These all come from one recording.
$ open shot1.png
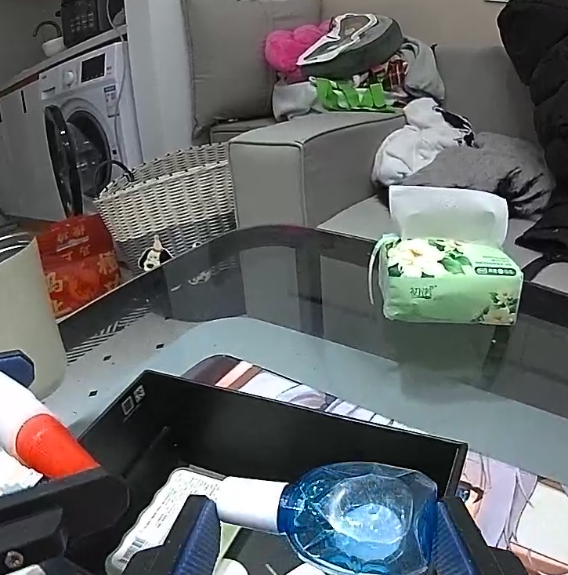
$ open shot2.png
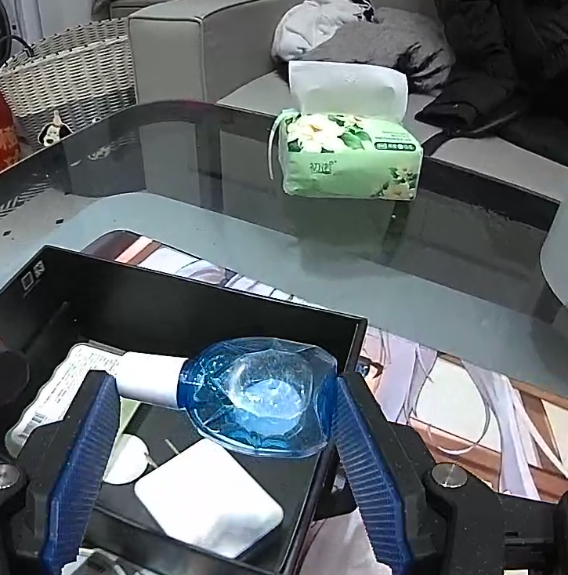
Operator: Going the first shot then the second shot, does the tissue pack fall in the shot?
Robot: No
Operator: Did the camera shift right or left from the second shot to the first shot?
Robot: Left
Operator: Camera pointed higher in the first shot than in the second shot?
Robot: Yes
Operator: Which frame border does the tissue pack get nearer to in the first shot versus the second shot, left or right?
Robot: Right
